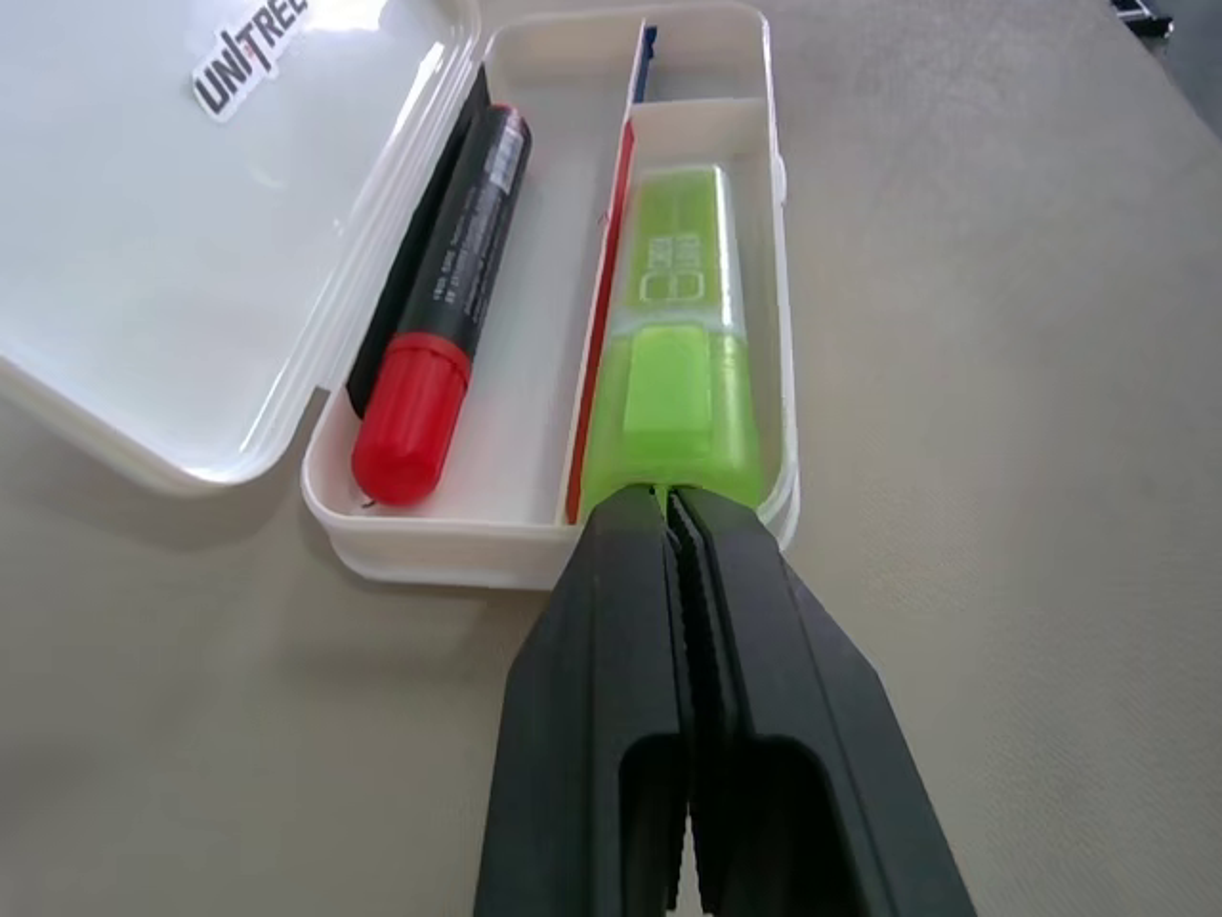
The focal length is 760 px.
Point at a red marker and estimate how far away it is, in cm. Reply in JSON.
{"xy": [413, 409], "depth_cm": 14.0}
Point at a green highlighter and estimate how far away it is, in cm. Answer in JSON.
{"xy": [673, 419], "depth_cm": 11.3}
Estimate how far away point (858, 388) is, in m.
0.154
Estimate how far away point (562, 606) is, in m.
0.074
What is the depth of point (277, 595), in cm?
14.0
